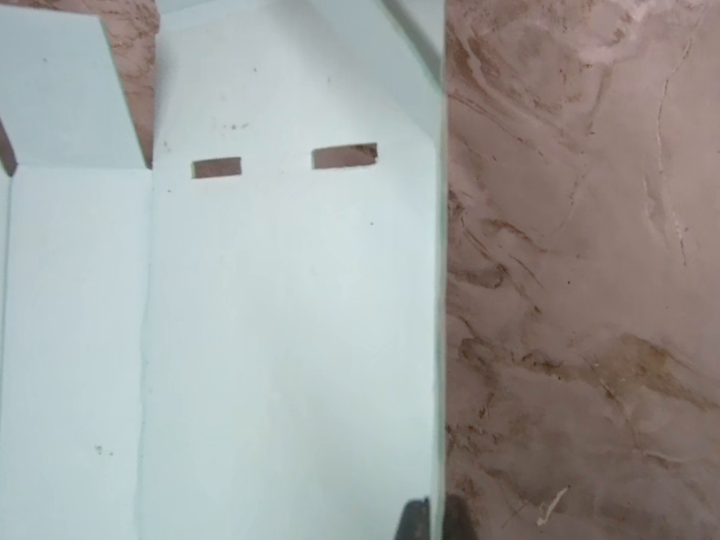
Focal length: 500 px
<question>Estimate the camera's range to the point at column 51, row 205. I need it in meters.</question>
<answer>It's about 0.180 m away.</answer>
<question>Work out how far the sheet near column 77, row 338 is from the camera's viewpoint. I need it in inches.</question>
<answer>6.8 in or so.</answer>
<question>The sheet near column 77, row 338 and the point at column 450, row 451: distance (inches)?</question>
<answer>I get 5.3 in.</answer>
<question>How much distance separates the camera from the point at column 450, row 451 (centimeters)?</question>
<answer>Approximately 20.0 cm.</answer>
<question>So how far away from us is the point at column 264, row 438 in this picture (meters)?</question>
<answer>The camera is 0.138 m from the point at column 264, row 438.</answer>
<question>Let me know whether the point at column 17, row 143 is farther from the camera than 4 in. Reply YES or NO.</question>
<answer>YES</answer>
